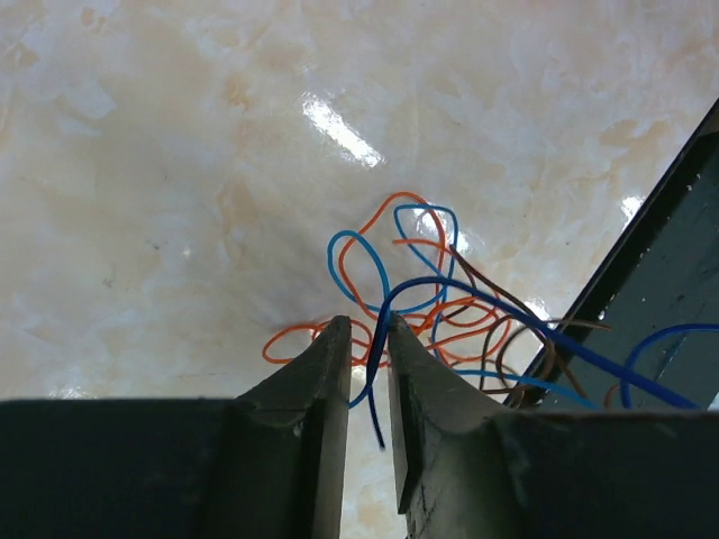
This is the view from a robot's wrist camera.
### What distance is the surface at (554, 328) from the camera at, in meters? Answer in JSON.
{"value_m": 0.253}

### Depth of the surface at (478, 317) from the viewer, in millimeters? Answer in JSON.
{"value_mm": 235}

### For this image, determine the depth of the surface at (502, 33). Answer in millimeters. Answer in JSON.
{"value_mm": 224}

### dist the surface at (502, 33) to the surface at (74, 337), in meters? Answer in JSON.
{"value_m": 0.245}

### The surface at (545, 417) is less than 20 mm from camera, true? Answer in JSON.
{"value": false}

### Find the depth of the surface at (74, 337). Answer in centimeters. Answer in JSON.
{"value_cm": 17.7}

